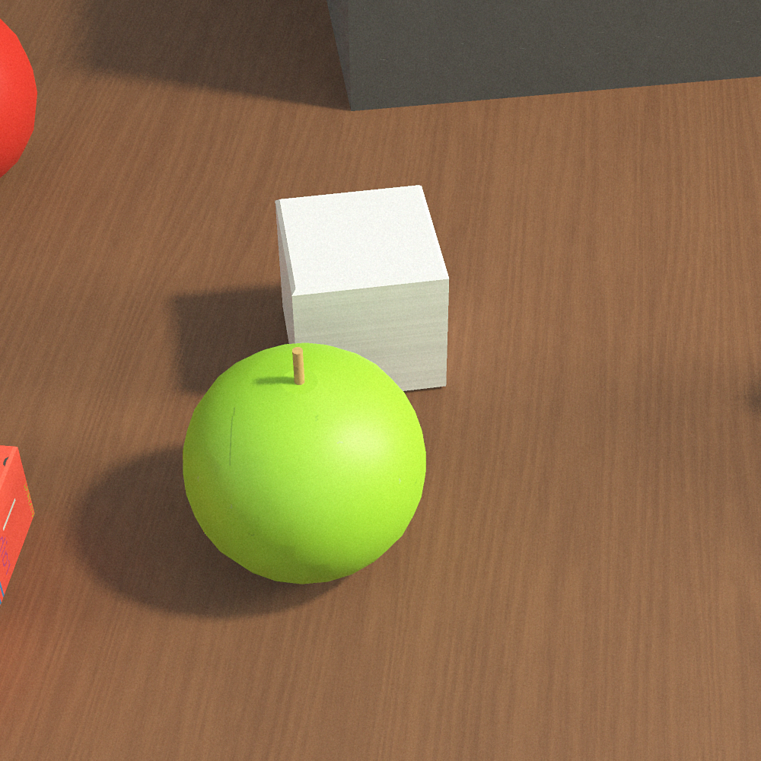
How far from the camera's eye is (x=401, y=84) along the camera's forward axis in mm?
540

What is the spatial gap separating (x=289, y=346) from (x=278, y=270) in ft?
0.355

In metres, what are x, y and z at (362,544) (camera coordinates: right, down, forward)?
(-0.004, 0.040, 0.360)

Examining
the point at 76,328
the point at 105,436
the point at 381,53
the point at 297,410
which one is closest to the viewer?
the point at 297,410

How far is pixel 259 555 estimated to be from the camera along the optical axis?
360 mm

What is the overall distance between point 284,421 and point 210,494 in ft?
0.086

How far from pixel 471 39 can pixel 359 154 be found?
0.190ft

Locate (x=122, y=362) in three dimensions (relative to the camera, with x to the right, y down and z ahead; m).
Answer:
(-0.078, -0.005, 0.449)

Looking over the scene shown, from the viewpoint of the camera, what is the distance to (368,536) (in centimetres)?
36.0

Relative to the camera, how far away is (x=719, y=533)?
398 millimetres

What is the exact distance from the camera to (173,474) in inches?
16.35

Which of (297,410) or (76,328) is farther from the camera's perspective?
(76,328)

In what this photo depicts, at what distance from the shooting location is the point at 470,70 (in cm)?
54.0

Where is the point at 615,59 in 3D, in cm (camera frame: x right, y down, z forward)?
(8.6, -11.7, 54.5)

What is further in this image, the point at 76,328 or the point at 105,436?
the point at 76,328

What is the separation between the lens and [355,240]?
0.420 m

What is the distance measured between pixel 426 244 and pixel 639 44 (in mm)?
170

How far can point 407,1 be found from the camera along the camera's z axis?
0.517 meters

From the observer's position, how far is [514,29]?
0.531 metres

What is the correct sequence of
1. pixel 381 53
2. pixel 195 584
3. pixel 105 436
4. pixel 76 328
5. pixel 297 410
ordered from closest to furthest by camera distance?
pixel 297 410 < pixel 195 584 < pixel 105 436 < pixel 76 328 < pixel 381 53

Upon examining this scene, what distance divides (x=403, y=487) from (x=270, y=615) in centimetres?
5.1

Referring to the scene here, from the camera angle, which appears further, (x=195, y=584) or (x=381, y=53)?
(x=381, y=53)

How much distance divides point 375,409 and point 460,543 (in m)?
0.056
